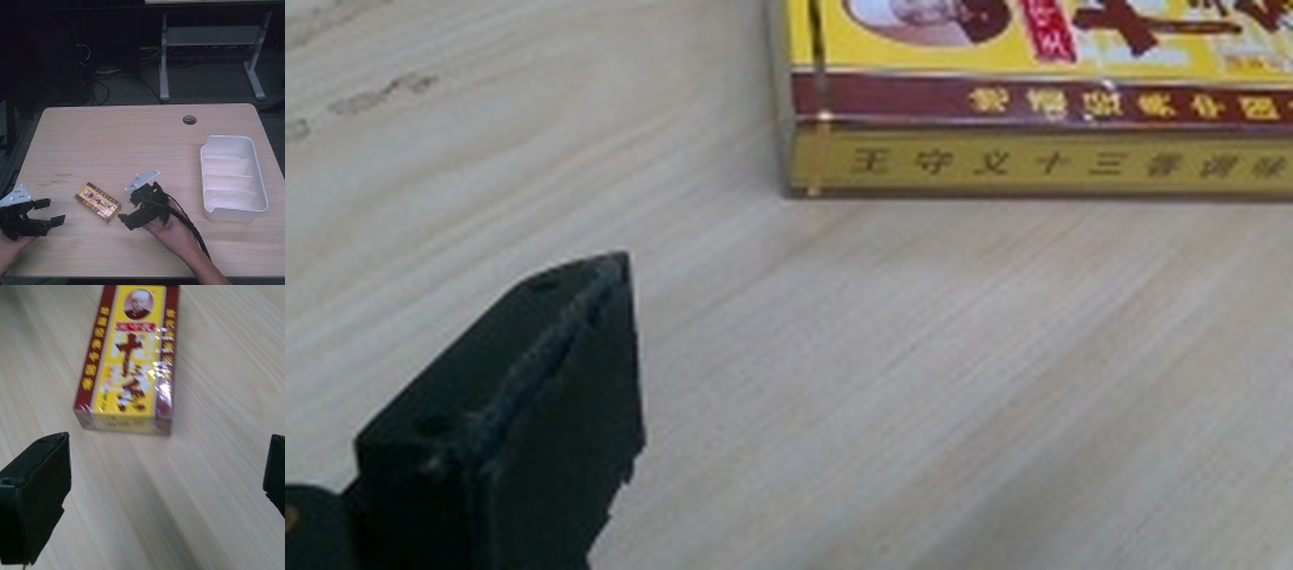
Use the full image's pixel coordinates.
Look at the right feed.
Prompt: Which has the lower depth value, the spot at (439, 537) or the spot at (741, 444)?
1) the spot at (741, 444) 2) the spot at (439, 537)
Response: 2

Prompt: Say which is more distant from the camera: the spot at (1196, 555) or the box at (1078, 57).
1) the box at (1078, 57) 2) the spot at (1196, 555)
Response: 1

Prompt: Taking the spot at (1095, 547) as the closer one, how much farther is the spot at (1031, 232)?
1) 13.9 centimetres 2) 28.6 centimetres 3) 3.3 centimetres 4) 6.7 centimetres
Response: 3

